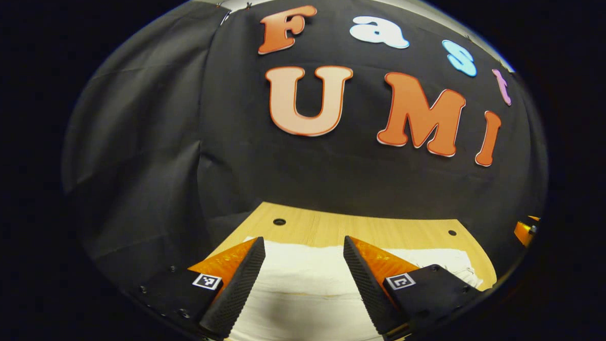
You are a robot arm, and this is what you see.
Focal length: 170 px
**Distance from camera to the wooden table located at x=365, y=226: does it exceed 300 millimetres? Write 1 for yes and 0 for no.**
1

**Pixel x=402, y=237 or pixel x=213, y=183, farther from camera?**
pixel x=213, y=183

**How far does pixel x=206, y=63 lie from the point of view of this shot? I need it in mm. No need to be exact.**
approximately 555 millimetres

**Which sits further from the lens, pixel x=433, y=129 or pixel x=209, y=171?**
pixel x=209, y=171

**Check if pixel x=362, y=251 is closer to camera than pixel x=339, y=211. Write 1 for yes and 0 for no.**
1

**Determine the distance from the wooden table located at x=365, y=226 to pixel x=213, y=183. I need it in mm. No need to be exact.**
approximately 799 millimetres

**Estimate the real-world distance between pixel x=402, y=237 and pixel x=209, y=171. I need it in mm. No need to be exact.**
approximately 1012 millimetres

